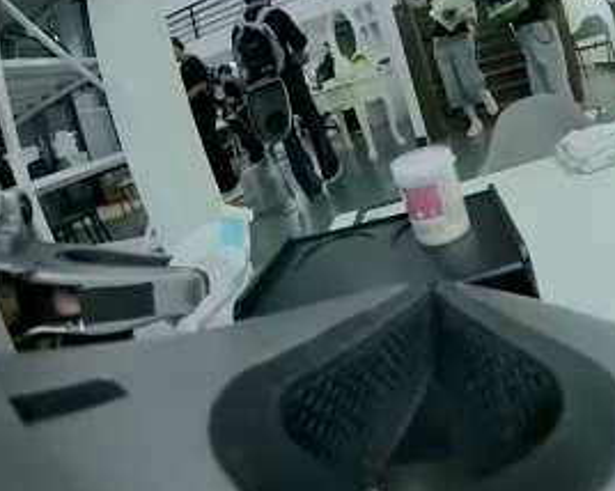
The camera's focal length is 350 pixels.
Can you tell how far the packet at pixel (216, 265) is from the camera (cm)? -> Approx. 23 cm.
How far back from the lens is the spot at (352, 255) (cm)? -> Approx. 35 cm.
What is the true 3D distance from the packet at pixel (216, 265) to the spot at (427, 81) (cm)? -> Approx. 313 cm.
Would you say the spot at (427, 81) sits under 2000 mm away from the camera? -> No.
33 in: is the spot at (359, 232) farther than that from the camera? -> No.
